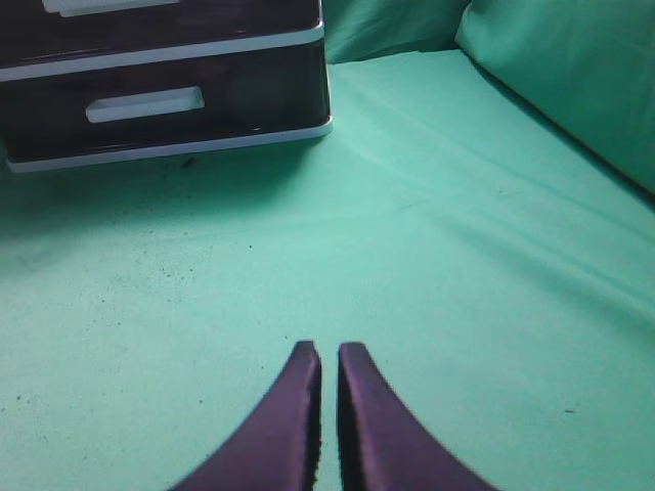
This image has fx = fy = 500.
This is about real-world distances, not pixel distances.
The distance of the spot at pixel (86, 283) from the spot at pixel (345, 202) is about 8 in.
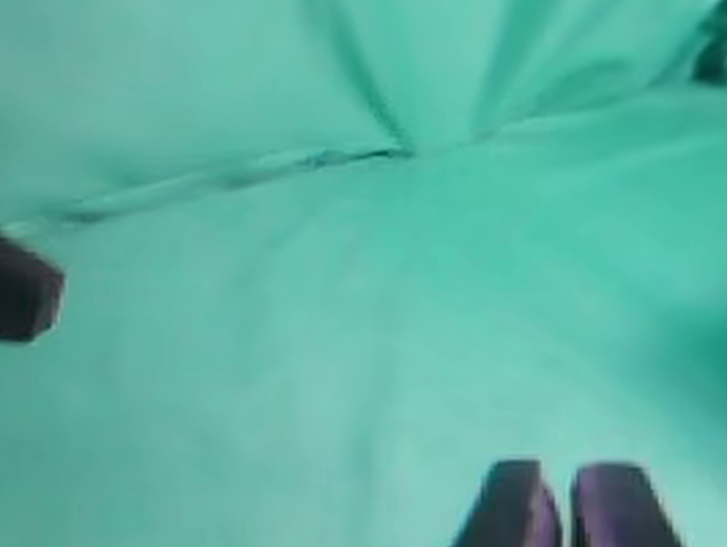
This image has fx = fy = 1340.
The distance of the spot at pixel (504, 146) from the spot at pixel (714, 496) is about 18 in.
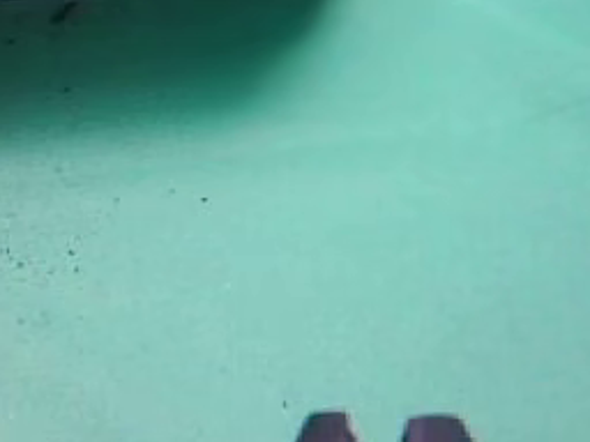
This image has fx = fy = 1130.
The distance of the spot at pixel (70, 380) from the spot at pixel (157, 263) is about 2 in.
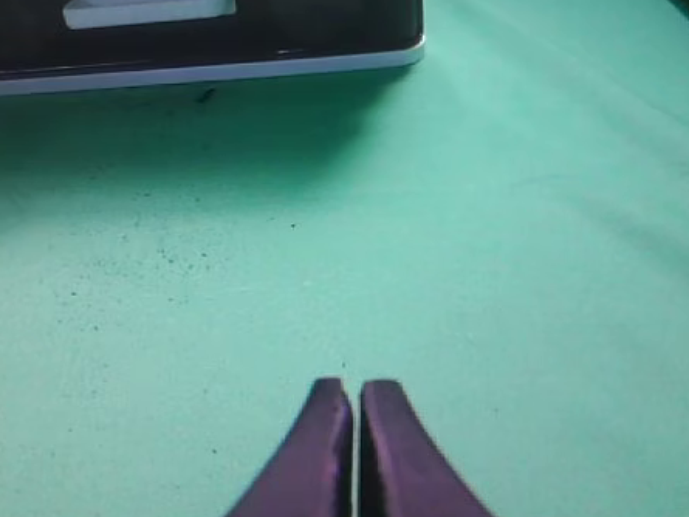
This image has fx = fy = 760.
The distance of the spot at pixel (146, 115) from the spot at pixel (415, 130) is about 7 in.
